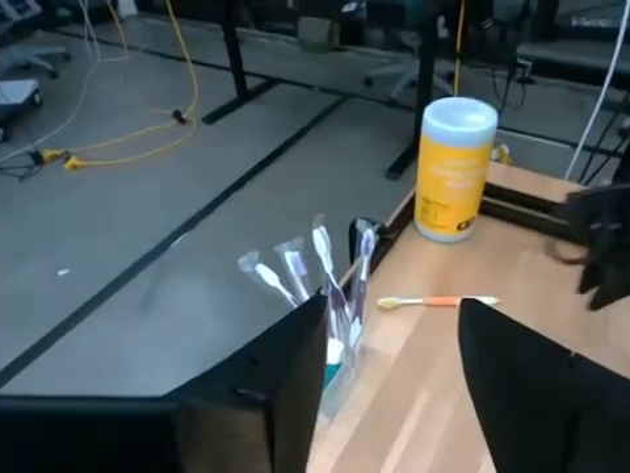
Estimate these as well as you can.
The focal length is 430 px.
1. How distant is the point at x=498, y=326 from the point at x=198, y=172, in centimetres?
Around 249.5cm, point to point.
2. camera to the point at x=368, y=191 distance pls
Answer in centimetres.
Somewhere near 221.1cm.
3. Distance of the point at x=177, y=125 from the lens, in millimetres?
Roughly 2872mm.
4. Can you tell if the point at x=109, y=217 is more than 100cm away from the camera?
Yes.
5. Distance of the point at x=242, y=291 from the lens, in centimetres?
Around 179.5cm.
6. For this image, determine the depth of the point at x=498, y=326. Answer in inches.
Estimated at 3.3in.
